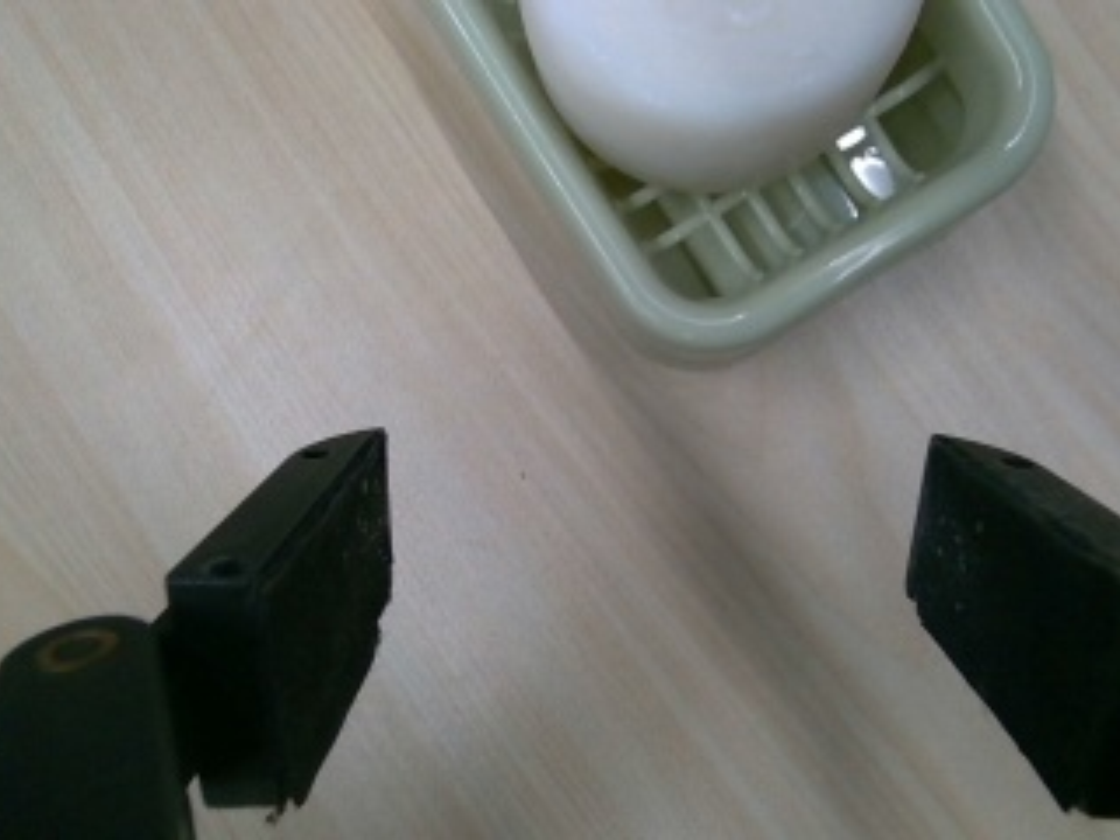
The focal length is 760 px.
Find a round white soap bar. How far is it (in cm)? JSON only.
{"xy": [708, 92], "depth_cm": 11.5}
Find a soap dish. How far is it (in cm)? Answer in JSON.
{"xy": [722, 264], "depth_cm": 16.1}
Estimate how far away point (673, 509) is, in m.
0.170
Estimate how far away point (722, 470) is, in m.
0.169
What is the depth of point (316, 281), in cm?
17.5
